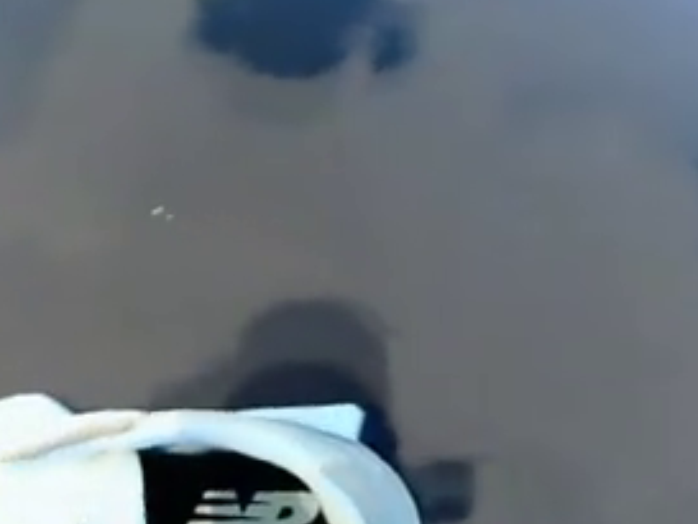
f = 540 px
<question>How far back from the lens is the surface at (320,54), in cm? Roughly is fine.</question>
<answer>30 cm</answer>
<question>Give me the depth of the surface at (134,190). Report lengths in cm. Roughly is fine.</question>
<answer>27 cm</answer>
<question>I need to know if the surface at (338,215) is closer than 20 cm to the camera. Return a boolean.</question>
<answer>False</answer>
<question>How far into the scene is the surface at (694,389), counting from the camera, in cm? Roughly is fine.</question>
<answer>26 cm</answer>
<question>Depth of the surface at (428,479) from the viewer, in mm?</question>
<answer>234 mm</answer>
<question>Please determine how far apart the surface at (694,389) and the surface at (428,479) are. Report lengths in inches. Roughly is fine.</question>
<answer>7 in</answer>
